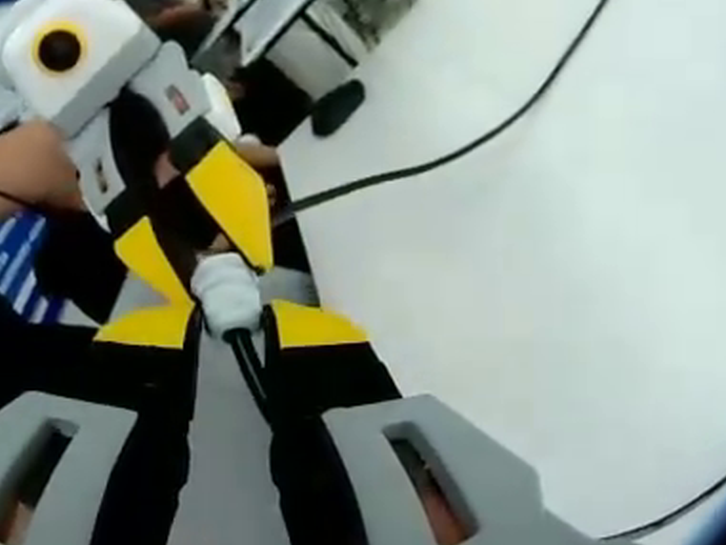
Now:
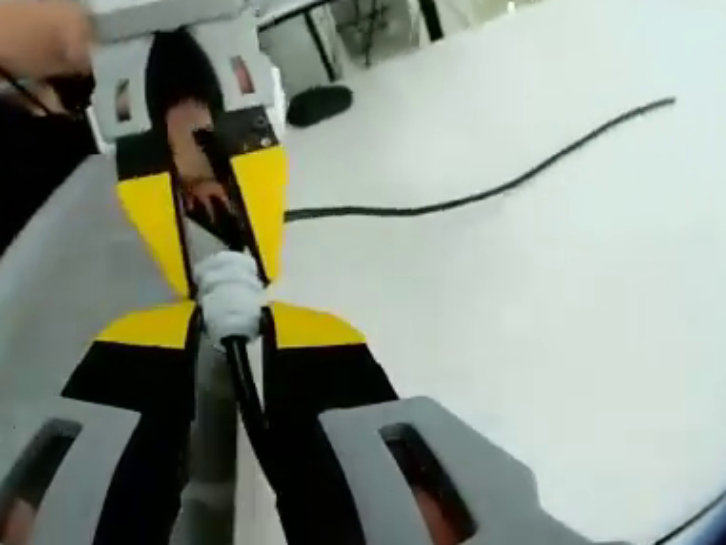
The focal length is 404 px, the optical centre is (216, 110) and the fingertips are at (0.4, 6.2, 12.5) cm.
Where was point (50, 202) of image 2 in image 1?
[120, 298]
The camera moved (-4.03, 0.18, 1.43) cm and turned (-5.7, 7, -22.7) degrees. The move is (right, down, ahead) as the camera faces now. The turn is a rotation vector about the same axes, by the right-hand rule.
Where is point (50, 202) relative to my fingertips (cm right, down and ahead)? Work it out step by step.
In image 1: (120, 298)
Lens distortion: too large to triangulate
Depth ~ 31.1 cm
Right of the camera ~ -13.8 cm
Down from the camera ~ 7.7 cm
Offset = (right, down, depth) - fingertips = (-13.8, 7.7, 31.1) - (0.4, 6.2, 12.5) = (-14.2, 1.5, 18.6) cm
Between the fingers? no
